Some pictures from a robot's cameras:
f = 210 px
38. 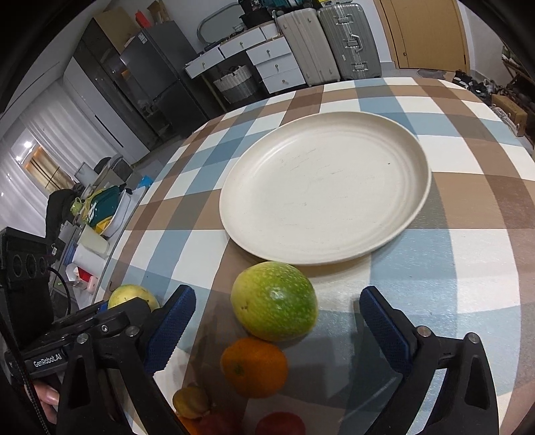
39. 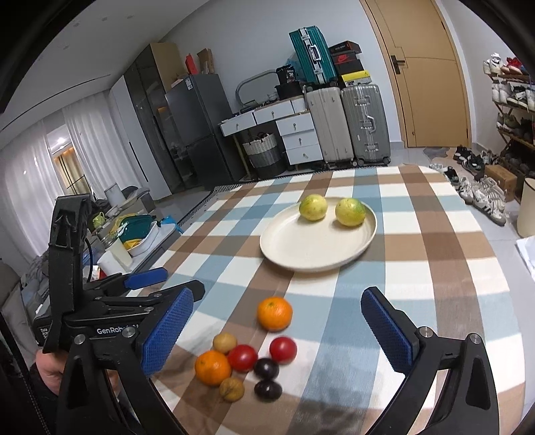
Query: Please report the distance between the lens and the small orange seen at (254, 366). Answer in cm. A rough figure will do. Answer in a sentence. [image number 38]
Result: It's about 10 cm away.
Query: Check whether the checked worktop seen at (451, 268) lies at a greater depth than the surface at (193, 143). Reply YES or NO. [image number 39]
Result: NO
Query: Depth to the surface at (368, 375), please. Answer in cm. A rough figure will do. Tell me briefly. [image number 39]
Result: 15 cm.
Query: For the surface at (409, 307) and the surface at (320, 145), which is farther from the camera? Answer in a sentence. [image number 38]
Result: I think the surface at (320, 145).
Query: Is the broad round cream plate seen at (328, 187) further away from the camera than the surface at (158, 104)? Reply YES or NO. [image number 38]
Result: NO
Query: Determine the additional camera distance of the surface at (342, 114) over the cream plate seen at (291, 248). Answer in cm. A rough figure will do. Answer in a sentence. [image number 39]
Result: The surface at (342, 114) is farther by 119 cm.
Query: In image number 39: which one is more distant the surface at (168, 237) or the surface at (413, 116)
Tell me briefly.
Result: Probably the surface at (413, 116).
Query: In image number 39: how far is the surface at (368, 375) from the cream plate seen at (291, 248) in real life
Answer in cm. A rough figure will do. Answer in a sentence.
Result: That's roughly 24 cm.
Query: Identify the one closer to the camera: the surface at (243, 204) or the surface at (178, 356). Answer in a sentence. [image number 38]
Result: The surface at (178, 356) is nearer the lens.
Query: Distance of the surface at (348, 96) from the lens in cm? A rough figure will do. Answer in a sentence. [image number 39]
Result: The surface at (348, 96) sits about 141 cm away.
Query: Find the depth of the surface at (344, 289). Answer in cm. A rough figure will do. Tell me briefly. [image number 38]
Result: Depth: 13 cm.
